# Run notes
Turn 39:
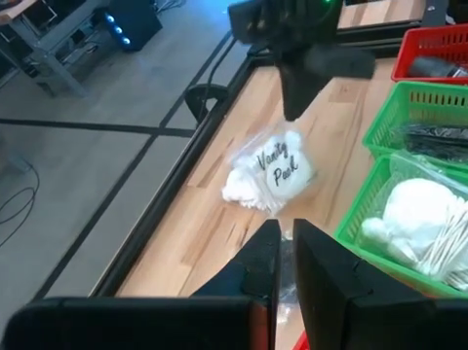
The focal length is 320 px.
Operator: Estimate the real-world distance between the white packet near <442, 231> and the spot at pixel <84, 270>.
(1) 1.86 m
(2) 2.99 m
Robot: 1
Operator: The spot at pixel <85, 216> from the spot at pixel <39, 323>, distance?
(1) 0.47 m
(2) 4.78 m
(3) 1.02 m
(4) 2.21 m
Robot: 4
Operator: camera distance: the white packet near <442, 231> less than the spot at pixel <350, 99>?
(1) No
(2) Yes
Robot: 2
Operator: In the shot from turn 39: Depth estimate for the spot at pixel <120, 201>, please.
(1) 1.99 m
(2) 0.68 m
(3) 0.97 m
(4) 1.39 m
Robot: 1
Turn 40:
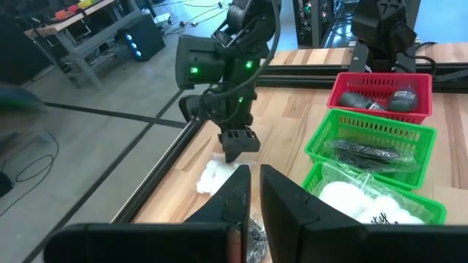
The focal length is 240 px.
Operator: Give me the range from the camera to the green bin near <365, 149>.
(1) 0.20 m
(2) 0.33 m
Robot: 2
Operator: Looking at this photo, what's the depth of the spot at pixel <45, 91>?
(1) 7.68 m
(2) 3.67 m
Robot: 2
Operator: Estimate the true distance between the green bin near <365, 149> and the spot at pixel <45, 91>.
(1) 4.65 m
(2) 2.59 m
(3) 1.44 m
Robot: 1
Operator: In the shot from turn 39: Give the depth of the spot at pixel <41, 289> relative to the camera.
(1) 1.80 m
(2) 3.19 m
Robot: 1
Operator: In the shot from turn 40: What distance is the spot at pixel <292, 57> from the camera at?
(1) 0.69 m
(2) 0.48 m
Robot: 1
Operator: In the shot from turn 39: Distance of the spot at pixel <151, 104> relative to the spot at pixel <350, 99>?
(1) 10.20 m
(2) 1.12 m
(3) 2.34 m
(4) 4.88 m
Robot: 3
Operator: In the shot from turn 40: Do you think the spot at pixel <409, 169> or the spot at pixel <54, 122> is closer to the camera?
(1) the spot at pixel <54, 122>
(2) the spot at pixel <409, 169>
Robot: 2
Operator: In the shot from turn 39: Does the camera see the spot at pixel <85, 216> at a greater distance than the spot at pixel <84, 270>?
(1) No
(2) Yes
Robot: 2
